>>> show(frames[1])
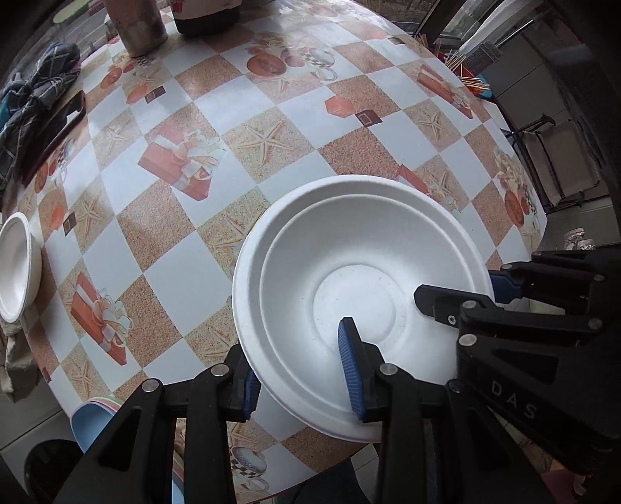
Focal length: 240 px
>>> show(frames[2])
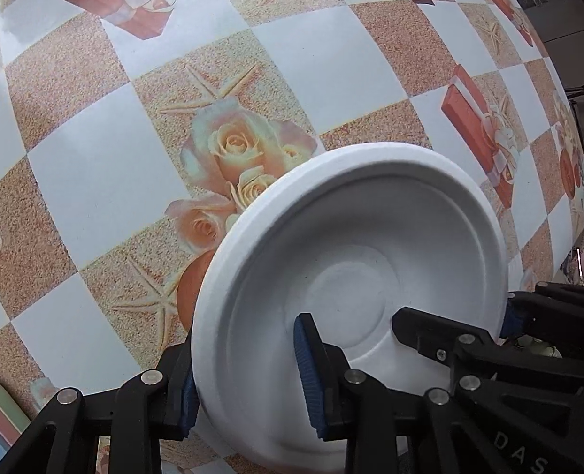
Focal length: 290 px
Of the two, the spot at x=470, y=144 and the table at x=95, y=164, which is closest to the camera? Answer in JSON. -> {"estimate": "table at x=95, y=164"}
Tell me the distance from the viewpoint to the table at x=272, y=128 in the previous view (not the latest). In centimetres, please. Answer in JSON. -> {"estimate_cm": 19.7}
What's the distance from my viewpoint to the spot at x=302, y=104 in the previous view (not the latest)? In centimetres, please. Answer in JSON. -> {"estimate_cm": 20.2}
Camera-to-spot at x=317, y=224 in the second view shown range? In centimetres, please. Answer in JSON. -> {"estimate_cm": 11.1}
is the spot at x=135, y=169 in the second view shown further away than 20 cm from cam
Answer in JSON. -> {"estimate": false}
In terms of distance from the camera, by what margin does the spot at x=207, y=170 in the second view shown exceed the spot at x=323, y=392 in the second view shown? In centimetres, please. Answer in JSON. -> {"estimate_cm": 4.3}
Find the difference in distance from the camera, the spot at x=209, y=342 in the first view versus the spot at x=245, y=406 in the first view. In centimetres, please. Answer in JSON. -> {"estimate_cm": 11.3}
